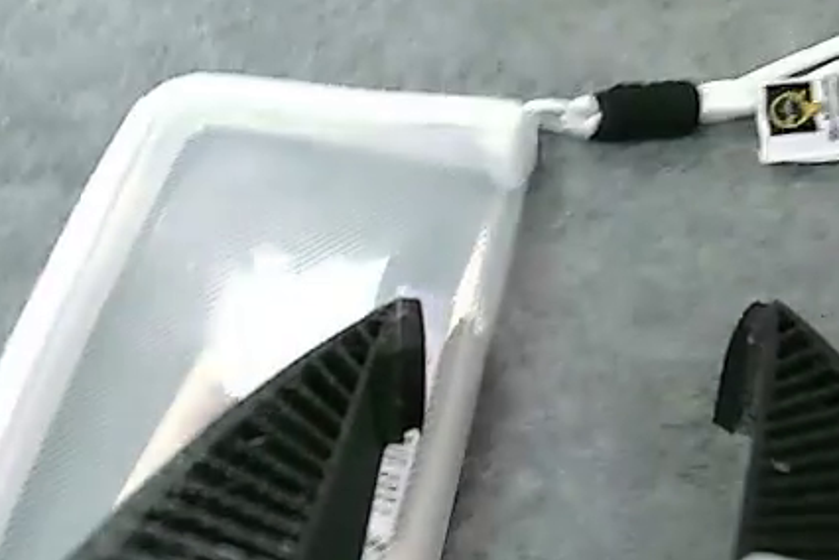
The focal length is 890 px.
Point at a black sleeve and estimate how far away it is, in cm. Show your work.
Location: (650, 109)
Edge pixels: (601, 111), (700, 111)
Size in the image = 700 − 601 = 99 px
Real size ≈ 2.8 cm
Depth = focal length × real size / size in the image = 890 × 2.8 / 99 = 25.2 cm
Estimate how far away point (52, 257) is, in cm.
25.2
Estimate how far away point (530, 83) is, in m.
0.276
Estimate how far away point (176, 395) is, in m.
0.235
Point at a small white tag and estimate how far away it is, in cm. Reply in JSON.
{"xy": [810, 121], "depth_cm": 26.0}
